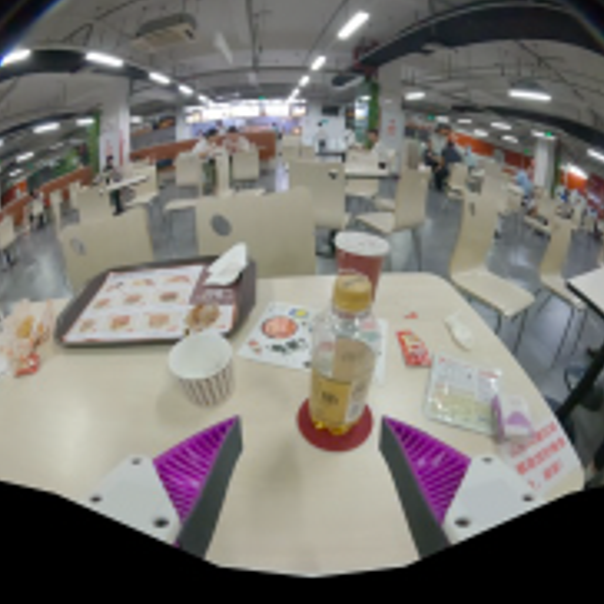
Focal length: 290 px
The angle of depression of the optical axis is 33 degrees.
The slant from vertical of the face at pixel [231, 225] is 13 degrees.
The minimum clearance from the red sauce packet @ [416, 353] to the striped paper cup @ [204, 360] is 242 mm.
